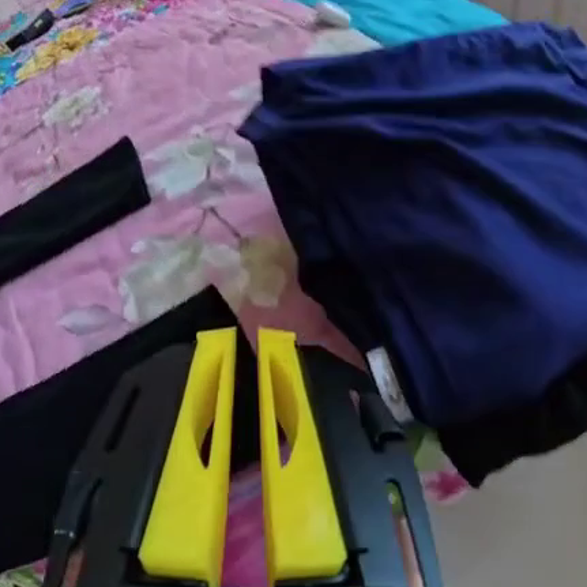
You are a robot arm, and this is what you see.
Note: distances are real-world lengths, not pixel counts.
Input: What's the spatial distance between the spot at (105, 110) and the spot at (236, 52)?
Output: 17.4 centimetres
Input: How far does the spot at (105, 110) lie from the point of view of this shot?
Output: 39.9 centimetres
Input: From the camera, how far is the spot at (236, 52)?
Output: 41.8 centimetres
Input: In three-dimensional space, how far apart are the spot at (177, 89) and the spot at (86, 354)?
Output: 32.1 centimetres
